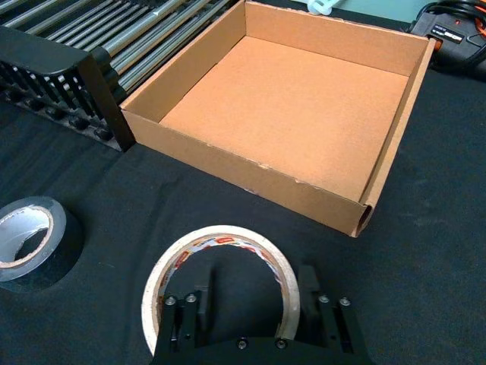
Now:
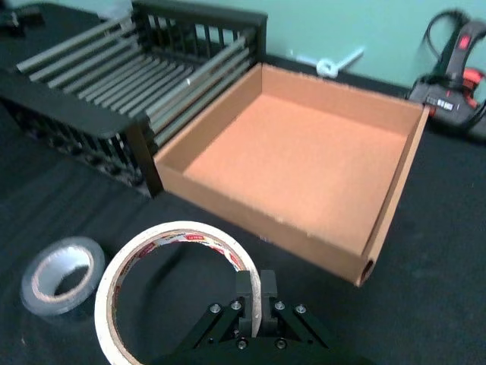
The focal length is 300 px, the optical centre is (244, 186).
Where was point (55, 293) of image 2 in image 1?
[14, 259]
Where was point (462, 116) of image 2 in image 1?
[471, 50]
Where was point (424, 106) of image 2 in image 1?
[429, 38]
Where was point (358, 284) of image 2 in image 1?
[353, 235]
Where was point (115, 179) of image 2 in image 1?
[82, 133]
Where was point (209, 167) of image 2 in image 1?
[187, 117]
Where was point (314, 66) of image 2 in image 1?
[304, 3]
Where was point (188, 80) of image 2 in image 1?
[155, 11]
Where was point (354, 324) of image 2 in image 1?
[349, 278]
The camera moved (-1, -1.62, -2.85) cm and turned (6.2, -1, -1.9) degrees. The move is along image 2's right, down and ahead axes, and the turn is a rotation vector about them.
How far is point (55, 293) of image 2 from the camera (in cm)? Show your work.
Same point in image 1: (14, 259)
Lens distortion: small
With the camera's turn undone = (14, 259) rotated by (-6.2, 1, 1.9) degrees = (12, 285)
Parallax in x = 12 - 55 = -43 px
Pixels from centre = 12 - 244 = -232 px
Depth = (focal length * move right - pixels from centre * move ahead) / parallax = (300 * (-1) - (-232) * (-2.85)) / (-43) = (-300 - 661.2) / (-43) = -961.2 / (-43) = 22.4 cm
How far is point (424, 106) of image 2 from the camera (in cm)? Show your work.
Same point in image 1: (429, 38)
Lens distortion: small
With the camera's turn undone = (429, 38) rotated by (-6.2, 1, 1.9) degrees = (432, 81)
Parallax in y = 81 - 106 = -25 px
Pixels from centre = 81 - 186 = -105 px
Depth = (focal length * move down - pixels from centre * move ahead) / parallax = (300 * (-1.62) - (-105) * (-2.85)) / (-25) = (-486 - 299.25) / (-25) = -785.25 / (-25) = 31.4 cm
